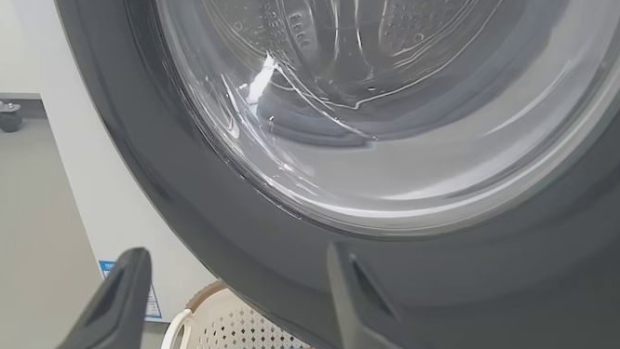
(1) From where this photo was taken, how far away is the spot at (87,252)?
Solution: approximately 72.1 centimeters
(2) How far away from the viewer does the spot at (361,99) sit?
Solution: approximately 44.4 centimeters
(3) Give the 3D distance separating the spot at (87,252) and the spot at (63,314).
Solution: approximately 12.8 centimeters
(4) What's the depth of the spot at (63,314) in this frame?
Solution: approximately 61.5 centimeters
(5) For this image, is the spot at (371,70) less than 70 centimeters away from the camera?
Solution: yes
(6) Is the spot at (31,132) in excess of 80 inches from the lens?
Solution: no
